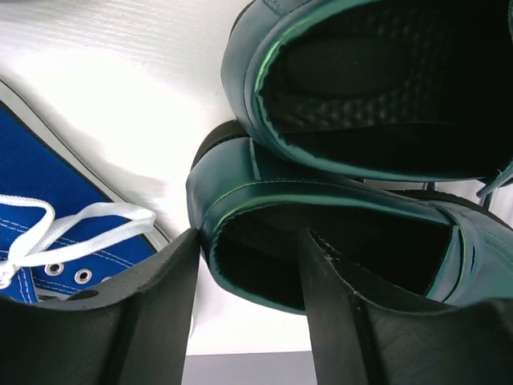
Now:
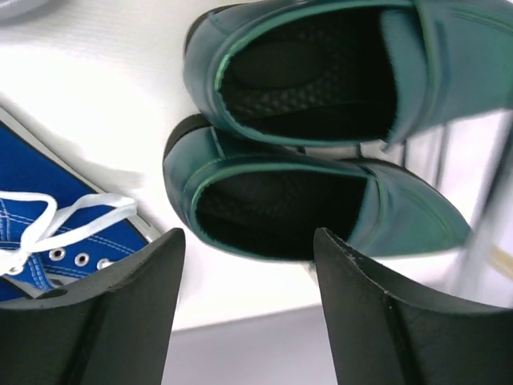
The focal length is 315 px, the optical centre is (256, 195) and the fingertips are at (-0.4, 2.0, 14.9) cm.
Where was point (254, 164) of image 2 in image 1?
[298, 194]
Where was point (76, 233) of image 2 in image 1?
[78, 248]
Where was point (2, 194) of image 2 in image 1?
out of view
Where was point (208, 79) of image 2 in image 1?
[248, 75]
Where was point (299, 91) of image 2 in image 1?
[367, 103]
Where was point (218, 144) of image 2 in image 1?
[254, 162]
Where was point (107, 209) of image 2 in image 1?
[119, 221]
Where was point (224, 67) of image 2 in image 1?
[269, 59]
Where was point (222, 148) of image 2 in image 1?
[259, 168]
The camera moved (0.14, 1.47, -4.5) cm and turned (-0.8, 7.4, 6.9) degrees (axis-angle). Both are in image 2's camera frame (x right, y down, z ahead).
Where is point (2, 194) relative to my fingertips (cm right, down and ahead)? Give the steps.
Match in image 1: out of view, so can't triangulate
Depth by eye ~ 16.9 cm
Right of the camera ~ -13.9 cm
Down from the camera ~ 0.0 cm
Offset = (right, down, depth) - fingertips = (-13.9, 0.0, 16.9) - (-0.4, 2.0, 14.9) = (-13.5, -2.0, 2.0) cm
Is that point where the fingertips would close? no
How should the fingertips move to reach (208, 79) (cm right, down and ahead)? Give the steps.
Match in image 1: (248, 75)
Lens distortion: small
With the camera's turn undone = (248, 75) rotated by (0.8, -7.4, -6.9) degrees = (192, 72)
Shift in x = 192 - 208 = -16 px
Pixels from centre = 192 - 256 = -64 px
Depth = (focal length * move right - pixels from centre * move ahead) / shift = (315 * 0.14 - (-64) * (-4.5)) / (-16) = (44.1 - 288) / (-16) = -243.9 / (-16) = 15.2 cm
Right of the camera = (x - centre x) * depth / focal length = (208 - 256) * 15.2 / 315 = -2.3 cm
Down from the camera = (y - centre y) * depth / focal length = (79 - 195) * 15.2 / 315 = -5.6 cm
Offset = (right, down, depth) - fingertips = (-2.3, -5.6, 15.2) - (-0.4, 2.0, 14.9) = (-1.9, -7.6, 0.3) cm
Is that point where the fingertips would close? no
